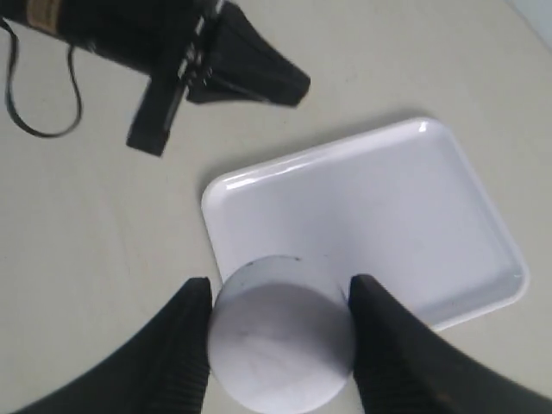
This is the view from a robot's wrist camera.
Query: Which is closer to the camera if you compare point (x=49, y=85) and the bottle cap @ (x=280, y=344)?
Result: The bottle cap @ (x=280, y=344)
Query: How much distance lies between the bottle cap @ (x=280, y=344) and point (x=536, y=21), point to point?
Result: 513 millimeters
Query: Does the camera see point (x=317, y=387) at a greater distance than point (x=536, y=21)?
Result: No
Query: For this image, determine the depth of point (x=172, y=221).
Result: 394 millimeters
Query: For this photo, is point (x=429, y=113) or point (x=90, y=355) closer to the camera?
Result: Point (x=90, y=355)
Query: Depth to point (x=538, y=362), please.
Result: 352 millimeters
